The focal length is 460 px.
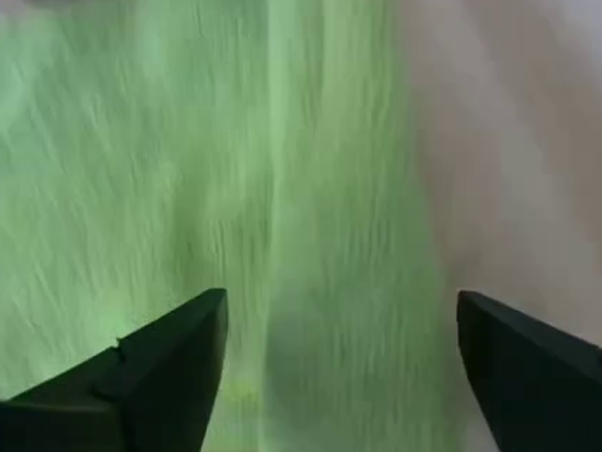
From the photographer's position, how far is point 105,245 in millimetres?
148

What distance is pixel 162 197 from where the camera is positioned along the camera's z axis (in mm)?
149

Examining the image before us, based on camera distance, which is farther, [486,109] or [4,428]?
[486,109]

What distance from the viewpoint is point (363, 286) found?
0.130 meters

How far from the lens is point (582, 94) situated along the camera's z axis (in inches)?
5.83

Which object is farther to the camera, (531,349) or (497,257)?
(497,257)

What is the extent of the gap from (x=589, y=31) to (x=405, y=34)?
0.204ft

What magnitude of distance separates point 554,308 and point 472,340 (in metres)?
0.045

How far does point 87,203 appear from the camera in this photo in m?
0.153

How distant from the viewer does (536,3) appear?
163 mm

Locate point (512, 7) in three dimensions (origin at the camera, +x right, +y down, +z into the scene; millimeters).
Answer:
(76, -78, 164)

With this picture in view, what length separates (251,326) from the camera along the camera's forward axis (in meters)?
0.133

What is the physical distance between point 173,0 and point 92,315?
0.113 metres

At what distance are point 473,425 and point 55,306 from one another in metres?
0.128

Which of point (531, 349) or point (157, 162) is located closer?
point (531, 349)

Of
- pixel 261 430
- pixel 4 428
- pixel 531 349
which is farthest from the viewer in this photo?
pixel 261 430

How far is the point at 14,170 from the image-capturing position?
15.9cm

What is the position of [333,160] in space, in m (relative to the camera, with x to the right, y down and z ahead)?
(0.010, -0.020, 0.141)

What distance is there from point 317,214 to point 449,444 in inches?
2.80

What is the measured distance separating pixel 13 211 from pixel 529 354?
160 millimetres

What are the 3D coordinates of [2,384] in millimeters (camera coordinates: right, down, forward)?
(-91, 48, 138)

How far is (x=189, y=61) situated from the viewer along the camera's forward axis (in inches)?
6.28

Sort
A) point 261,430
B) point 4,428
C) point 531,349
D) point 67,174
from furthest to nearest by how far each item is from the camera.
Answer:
1. point 67,174
2. point 261,430
3. point 531,349
4. point 4,428
